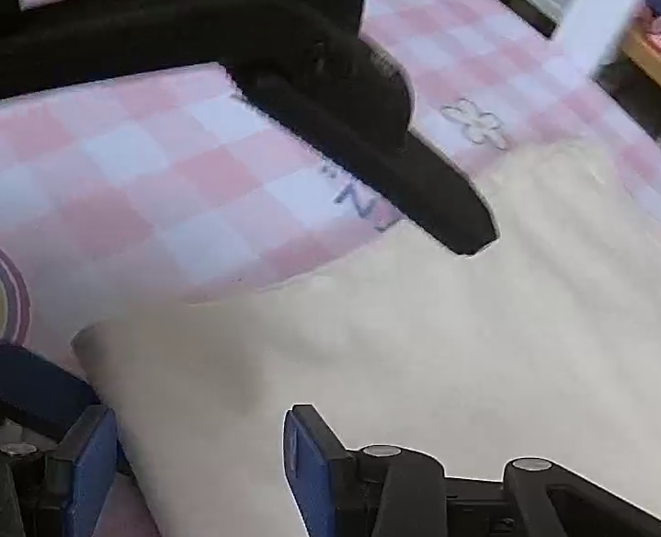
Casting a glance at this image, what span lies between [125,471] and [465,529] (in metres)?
0.122

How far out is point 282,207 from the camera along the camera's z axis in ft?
0.874

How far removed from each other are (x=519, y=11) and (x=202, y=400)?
42.3 centimetres

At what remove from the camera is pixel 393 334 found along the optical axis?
0.804 feet

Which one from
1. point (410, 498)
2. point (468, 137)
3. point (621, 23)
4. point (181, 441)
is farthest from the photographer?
point (621, 23)

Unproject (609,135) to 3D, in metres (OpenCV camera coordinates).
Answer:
(0.182, -0.082, 0.410)

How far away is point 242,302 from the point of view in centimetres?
22.7

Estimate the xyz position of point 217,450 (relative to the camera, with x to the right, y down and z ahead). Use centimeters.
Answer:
(-3.2, 5.3, 19.4)

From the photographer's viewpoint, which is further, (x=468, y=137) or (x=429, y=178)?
(x=468, y=137)

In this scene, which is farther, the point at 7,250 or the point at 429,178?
the point at 7,250

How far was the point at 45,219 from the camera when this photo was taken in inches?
8.75

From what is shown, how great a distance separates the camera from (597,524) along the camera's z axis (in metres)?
0.079

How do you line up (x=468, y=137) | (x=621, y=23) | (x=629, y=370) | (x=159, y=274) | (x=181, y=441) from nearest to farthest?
1. (x=181, y=441)
2. (x=159, y=274)
3. (x=629, y=370)
4. (x=468, y=137)
5. (x=621, y=23)

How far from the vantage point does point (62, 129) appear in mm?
250

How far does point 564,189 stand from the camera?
1.099 feet

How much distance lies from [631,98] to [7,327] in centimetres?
46.3

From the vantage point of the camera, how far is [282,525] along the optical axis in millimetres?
188

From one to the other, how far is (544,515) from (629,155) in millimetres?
380

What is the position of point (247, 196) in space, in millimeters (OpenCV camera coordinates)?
(-32, -28, 263)

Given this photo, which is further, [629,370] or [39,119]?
[629,370]

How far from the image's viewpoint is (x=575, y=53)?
45.7 centimetres

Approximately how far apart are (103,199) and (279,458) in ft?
0.367

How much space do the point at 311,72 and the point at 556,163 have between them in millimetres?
280
